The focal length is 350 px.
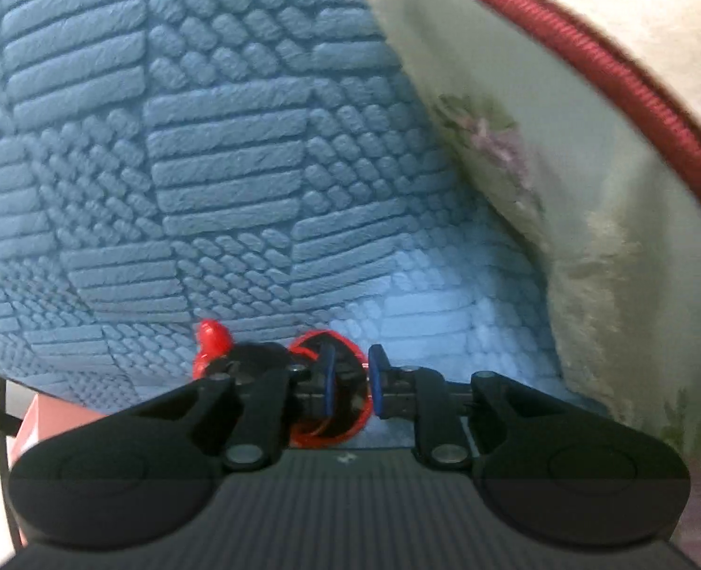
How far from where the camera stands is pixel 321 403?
0.095m

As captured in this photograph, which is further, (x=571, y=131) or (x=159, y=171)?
(x=159, y=171)

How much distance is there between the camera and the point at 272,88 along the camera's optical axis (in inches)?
4.48

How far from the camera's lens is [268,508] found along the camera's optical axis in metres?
0.044

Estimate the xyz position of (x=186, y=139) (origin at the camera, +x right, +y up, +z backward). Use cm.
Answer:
(-6.6, 5.8, -12.0)

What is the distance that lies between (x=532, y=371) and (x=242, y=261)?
0.160 metres

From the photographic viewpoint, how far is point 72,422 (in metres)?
0.223

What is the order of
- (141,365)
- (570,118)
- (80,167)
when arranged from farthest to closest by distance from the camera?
(141,365) → (80,167) → (570,118)

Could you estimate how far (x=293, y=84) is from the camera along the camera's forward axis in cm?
11.4

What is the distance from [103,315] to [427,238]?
0.673ft

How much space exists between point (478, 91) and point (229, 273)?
0.498 ft

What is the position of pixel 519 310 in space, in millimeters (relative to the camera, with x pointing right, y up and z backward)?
(87, -14, -164)

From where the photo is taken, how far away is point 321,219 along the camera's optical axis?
0.562 ft

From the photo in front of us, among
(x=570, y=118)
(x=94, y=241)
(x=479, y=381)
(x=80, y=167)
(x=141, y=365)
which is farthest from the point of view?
(x=141, y=365)

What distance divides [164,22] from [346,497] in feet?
0.468

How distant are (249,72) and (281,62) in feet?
0.040

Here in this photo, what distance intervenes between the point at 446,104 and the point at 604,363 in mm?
129

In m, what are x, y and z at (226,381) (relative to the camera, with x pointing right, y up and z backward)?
(-0.033, -0.026, -0.087)

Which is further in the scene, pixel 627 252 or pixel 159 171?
pixel 159 171

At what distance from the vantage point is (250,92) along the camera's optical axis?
0.113 metres

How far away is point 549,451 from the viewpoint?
52mm

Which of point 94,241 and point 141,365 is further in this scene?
point 141,365

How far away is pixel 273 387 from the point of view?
0.279 ft
